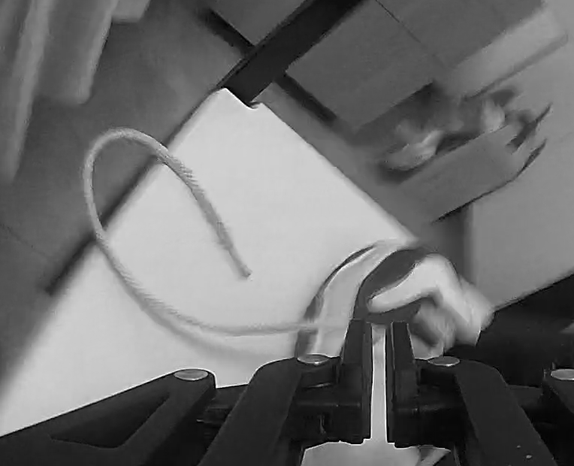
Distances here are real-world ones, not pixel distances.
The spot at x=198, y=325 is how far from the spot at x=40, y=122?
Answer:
Looks like 22.4 inches.
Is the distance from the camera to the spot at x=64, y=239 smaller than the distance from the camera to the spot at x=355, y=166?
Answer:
Yes
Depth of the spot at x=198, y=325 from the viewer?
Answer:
That's 10.5 inches.
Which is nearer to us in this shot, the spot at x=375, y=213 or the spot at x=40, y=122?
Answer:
It's the spot at x=375, y=213.
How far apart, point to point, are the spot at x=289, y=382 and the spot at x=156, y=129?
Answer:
I get 31.9 inches.
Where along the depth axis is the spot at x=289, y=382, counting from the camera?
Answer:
Somewhere near 3.8 inches.
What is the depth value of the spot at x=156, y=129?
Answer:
33.8 inches or so.
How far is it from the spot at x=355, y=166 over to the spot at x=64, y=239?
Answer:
That's roughly 26.5 inches.
